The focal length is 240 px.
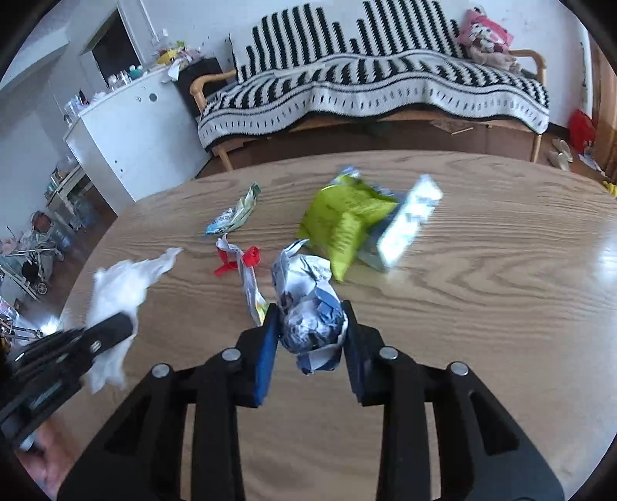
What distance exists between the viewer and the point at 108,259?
1.159 feet

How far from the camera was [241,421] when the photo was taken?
5.45 inches

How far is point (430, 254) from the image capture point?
187 mm

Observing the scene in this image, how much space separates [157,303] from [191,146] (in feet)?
5.28

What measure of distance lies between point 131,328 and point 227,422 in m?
0.13

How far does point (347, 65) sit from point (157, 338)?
3.448ft

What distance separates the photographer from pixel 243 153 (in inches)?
59.89

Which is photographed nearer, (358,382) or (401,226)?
(358,382)

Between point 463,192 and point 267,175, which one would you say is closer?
point 463,192

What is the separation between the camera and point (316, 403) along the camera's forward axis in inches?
5.45

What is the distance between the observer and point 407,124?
128.1cm

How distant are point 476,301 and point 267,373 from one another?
0.531 ft

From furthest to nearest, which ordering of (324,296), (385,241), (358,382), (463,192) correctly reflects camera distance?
(463,192) > (385,241) > (324,296) > (358,382)

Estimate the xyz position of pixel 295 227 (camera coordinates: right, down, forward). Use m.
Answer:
(-0.015, -0.027, 0.252)

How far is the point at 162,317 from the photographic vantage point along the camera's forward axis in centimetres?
22.1

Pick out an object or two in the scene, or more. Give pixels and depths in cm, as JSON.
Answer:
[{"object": "silvery pack", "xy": [405, 227], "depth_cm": 18.2}, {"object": "crumpled blue-and-white wad", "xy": [308, 304], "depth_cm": 9.8}, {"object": "green bag", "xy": [343, 219], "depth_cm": 17.3}, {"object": "wrapper", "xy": [233, 215], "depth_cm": 27.2}]

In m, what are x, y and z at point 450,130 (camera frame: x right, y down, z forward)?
(0.876, -0.764, 1.137)

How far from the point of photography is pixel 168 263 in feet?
0.51
